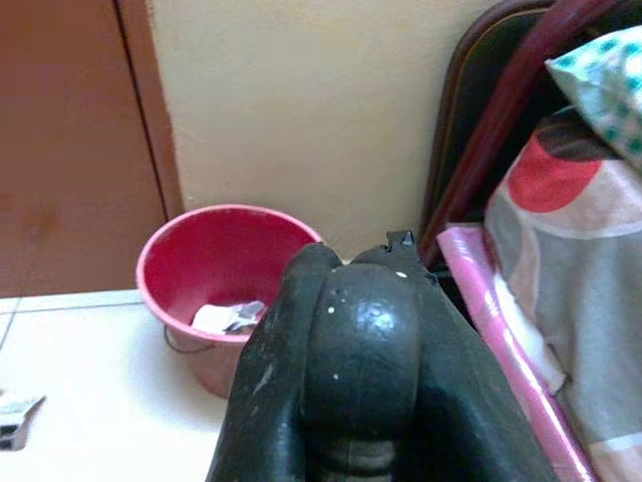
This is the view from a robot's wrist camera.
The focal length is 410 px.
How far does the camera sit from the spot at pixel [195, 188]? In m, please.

0.714

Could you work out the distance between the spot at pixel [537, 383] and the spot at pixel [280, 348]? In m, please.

0.517

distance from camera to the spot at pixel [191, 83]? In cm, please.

57.8

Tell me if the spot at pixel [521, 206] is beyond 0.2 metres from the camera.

Yes.

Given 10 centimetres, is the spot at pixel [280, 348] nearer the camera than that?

Yes.

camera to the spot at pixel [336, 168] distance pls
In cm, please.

71.7

